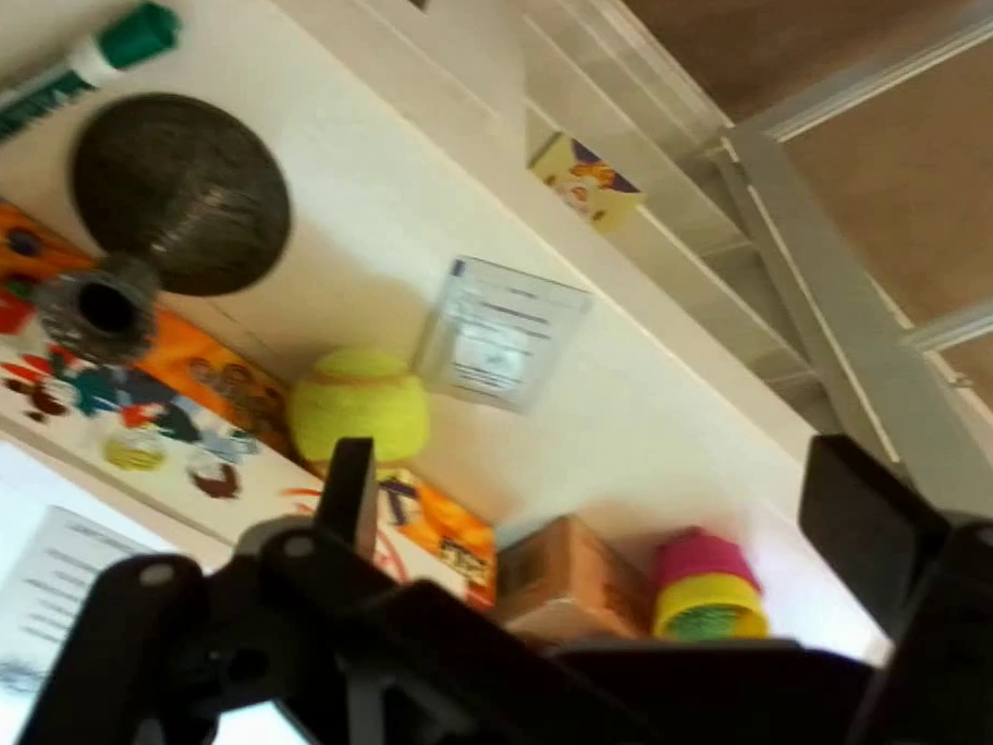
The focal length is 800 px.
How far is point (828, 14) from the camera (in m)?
1.264
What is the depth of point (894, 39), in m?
1.239
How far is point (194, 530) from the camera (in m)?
0.304
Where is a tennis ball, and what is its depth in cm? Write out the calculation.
Pixel: (358, 398)
Edges: (289, 406), (427, 406)
Size in pixels = 427 - 289 = 138 px
Physical size ≈ 6.1 cm
Distance from the camera = focal length × physical size / size in pixels = 800 × 6.1 / 138 = 35.4 cm
